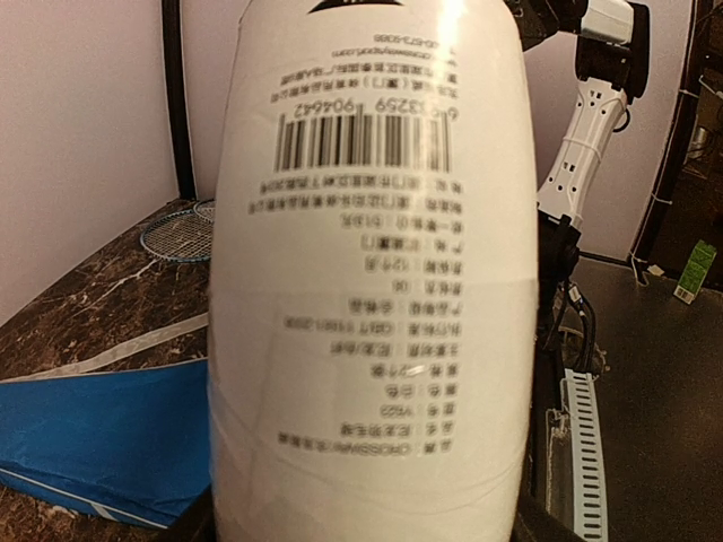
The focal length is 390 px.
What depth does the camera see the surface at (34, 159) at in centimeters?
48.0 cm from the camera.
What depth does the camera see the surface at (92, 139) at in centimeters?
59.2 cm from the camera.
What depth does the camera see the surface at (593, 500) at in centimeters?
27.7 cm from the camera.
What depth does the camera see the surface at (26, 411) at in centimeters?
29.8 cm from the camera.
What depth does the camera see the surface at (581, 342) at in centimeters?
46.7 cm from the camera.
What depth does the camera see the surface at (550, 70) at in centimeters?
54.0 cm from the camera.
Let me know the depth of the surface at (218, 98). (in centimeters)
The surface at (218, 98) sits about 75.9 cm away.
